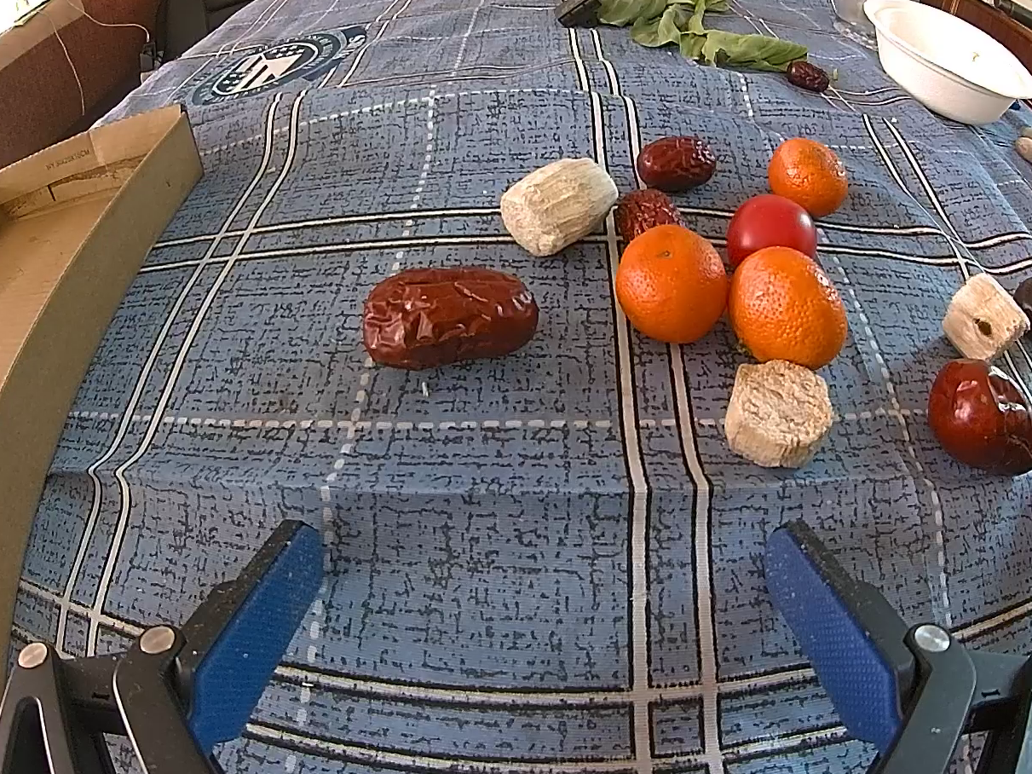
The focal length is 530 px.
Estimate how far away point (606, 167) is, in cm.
19.9
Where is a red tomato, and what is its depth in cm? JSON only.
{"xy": [768, 220], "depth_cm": 14.8}
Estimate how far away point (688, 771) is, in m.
0.082
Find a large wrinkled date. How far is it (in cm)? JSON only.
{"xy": [427, 316], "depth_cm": 12.3}
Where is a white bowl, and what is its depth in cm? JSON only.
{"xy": [938, 66], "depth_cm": 22.8}
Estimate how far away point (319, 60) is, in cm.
30.0
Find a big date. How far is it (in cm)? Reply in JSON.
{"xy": [981, 416], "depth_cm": 10.5}
